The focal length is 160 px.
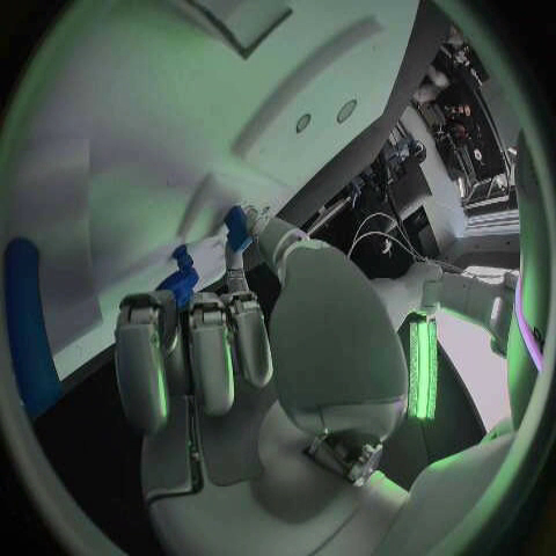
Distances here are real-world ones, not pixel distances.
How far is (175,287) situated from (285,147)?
0.482 ft

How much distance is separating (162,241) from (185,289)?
0.082 m

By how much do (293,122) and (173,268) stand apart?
140 mm

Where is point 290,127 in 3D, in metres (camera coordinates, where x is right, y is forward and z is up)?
(0.011, 0.082, 0.076)

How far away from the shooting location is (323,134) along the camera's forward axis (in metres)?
0.110

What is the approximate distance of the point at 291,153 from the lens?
0.359ft

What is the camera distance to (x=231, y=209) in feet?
0.395

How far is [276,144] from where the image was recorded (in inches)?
3.49

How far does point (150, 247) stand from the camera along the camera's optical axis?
0.274 ft

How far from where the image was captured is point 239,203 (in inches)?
4.90

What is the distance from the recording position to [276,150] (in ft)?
0.310

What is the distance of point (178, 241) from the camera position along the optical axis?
10.8 centimetres

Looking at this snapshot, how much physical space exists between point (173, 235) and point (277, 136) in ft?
0.288

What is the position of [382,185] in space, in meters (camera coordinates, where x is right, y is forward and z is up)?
(0.430, 0.487, 0.288)

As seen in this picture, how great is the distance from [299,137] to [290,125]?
0.018 meters

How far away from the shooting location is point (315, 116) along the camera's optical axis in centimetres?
8.4

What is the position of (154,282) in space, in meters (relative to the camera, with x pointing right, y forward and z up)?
(-0.111, 0.123, -0.003)
